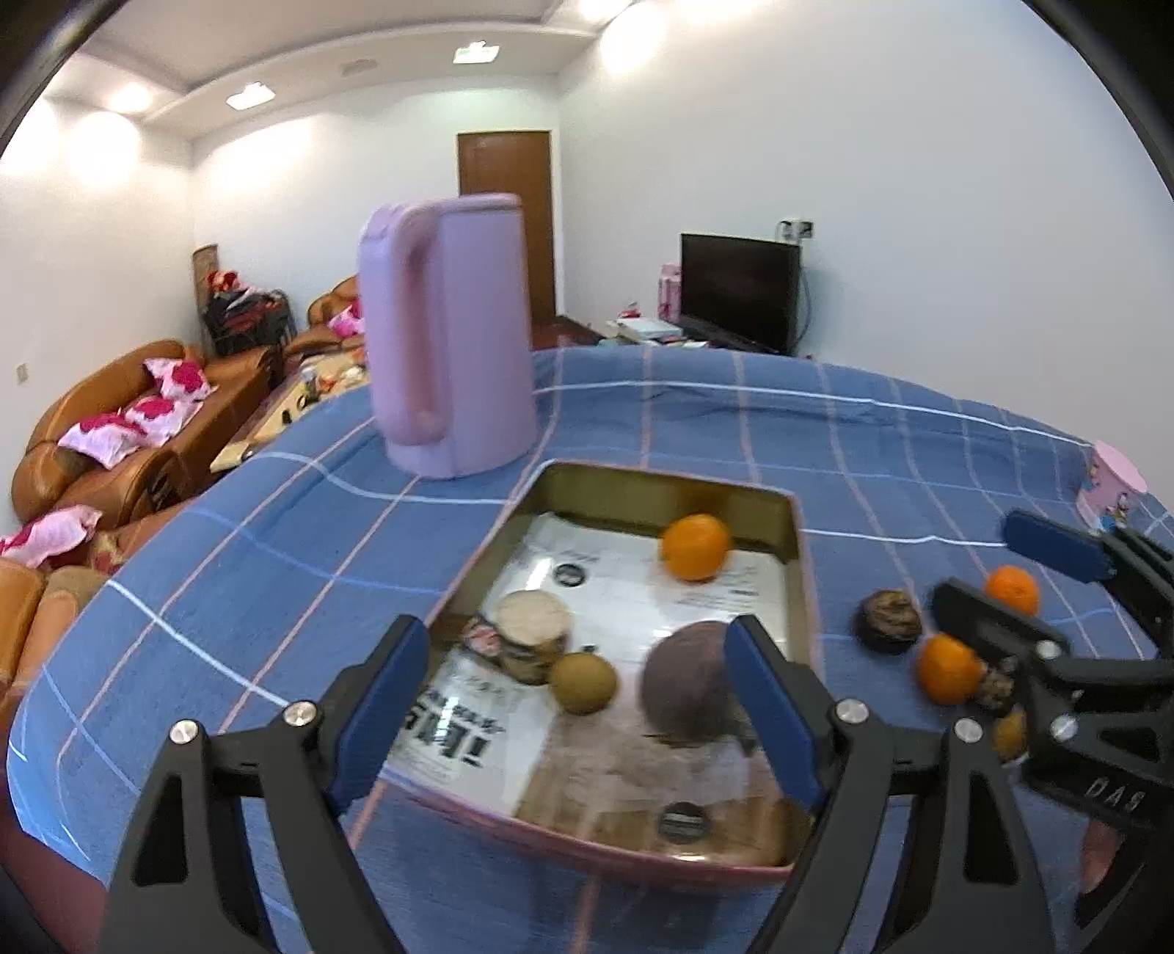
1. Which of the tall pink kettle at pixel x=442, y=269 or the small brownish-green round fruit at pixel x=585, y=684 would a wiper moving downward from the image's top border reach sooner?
The tall pink kettle
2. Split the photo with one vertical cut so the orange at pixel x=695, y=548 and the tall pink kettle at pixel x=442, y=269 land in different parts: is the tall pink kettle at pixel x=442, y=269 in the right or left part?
Left
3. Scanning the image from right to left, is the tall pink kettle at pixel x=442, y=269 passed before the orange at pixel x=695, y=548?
No
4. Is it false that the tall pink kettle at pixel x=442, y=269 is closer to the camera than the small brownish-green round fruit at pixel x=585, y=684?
Yes
